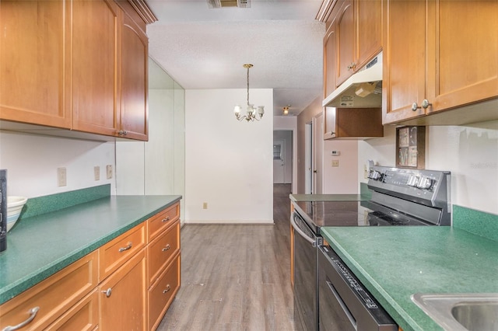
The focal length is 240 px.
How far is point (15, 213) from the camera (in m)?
1.06
